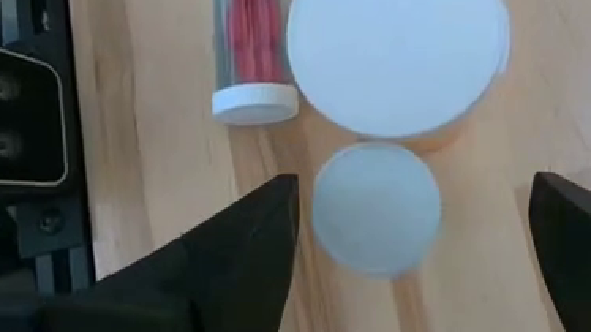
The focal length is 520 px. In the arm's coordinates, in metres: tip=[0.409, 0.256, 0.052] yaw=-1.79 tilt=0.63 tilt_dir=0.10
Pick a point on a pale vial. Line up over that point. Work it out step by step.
Pale vial: pixel (375, 209)
Spot straight below the gripper: (420, 195)
Error right in the picture ≈ -0.010 m
Error up in the picture ≈ -0.003 m
Picture right, in the arm's axes = (cos(yaw), sin(yaw)) = (cos(-1.79), sin(-1.79)) = (-0.217, -0.976)
Picture up, in the arm's axes = (-sin(yaw), cos(yaw)) = (0.976, -0.217)
Move = error right × picture right + error up × picture up = -0.010 × (-0.217, -0.976) + (-0.003) × (0.976, -0.217) = (-0.001, 0.010) m
New position = tip + move = (0.409, 0.256) + (-0.001, 0.010) = (0.408, 0.266) m
Length of the move = √((-0.001)² + 0.010²) = 0.010 m
Lined up to begin with (within 0.02 m)? 0.010 < 0.02, so yes
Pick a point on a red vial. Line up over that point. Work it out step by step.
Red vial: pixel (248, 18)
Spot straight below the gripper: (420, 195)
Error right in the picture ≈ -0.058 m
Error up in the picture ≈ 0.059 m
Picture right, in the arm's axes = (cos(yaw), sin(yaw)) = (cos(-1.79), sin(-1.79)) = (-0.217, -0.976)
Picture up, in the arm's axes = (-sin(yaw), cos(yaw)) = (0.976, -0.217)
Move = error right × picture right + error up × picture up = -0.058 × (-0.217, -0.976) + 0.059 × (0.976, -0.217) = (0.070, 0.044) m
New position = tip + move = (0.409, 0.256) + (0.070, 0.044) = (0.479, 0.300) m
Length of the move = √(0.070² + 0.044²) = 0.083 m
Lined up to begin with (within 0.02 m)? 0.083 ≥ 0.02, so no
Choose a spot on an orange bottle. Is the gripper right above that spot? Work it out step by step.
Orange bottle: pixel (399, 35)
Spot straight below the gripper: (420, 195)
Error right in the picture ≈ -0.002 m
Error up in the picture ≈ 0.031 m
Picture right, in the arm's axes = (cos(yaw), sin(yaw)) = (cos(-1.79), sin(-1.79)) = (-0.217, -0.976)
Picture up, in the arm's axes = (-sin(yaw), cos(yaw)) = (0.976, -0.217)
Move = error right × picture right + error up × picture up = -0.002 × (-0.217, -0.976) + 0.031 × (0.976, -0.217) = (0.031, -0.005) m
New position = tip + move = (0.409, 0.256) + (0.031, -0.005) = (0.440, 0.251) m
Length of the move = √(0.031² + (-0.005)²) = 0.031 m
Lined up (within 0.02 m)? 0.031 ≥ 0.02, so no
